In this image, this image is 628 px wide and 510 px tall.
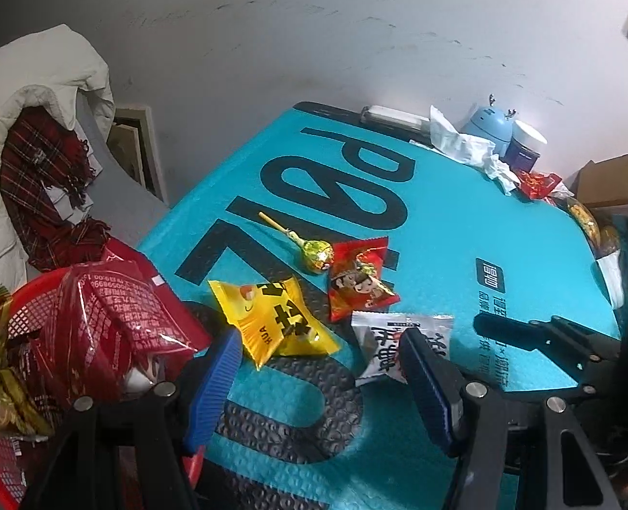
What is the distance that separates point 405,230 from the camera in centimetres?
30.1

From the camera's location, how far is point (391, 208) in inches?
12.62

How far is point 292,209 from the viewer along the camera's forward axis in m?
0.295

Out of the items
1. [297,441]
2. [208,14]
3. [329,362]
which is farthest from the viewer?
[208,14]

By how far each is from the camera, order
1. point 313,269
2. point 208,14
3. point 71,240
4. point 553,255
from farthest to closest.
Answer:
point 71,240
point 208,14
point 553,255
point 313,269

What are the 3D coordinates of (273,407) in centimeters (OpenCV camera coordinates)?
(-2.6, 9.8, 17.1)

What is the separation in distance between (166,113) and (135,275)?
72.4 centimetres

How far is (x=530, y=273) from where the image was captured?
0.289 meters

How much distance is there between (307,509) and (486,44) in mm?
641

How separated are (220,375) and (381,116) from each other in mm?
492

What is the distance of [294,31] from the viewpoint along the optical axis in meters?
0.442

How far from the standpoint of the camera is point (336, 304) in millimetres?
225

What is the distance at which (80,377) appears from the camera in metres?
0.085

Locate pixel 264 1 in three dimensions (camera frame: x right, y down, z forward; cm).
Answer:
(-9.6, -48.4, 40.5)

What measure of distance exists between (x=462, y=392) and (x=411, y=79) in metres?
0.539

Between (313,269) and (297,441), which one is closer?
(297,441)

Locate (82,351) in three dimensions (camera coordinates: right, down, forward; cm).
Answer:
(-9.1, 3.8, 8.6)

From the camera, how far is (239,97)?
0.575 m

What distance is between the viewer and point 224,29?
461mm

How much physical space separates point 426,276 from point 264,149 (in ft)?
0.822

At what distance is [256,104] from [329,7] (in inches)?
10.45

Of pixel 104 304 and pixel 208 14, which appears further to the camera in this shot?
pixel 208 14

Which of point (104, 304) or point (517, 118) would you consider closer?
point (104, 304)
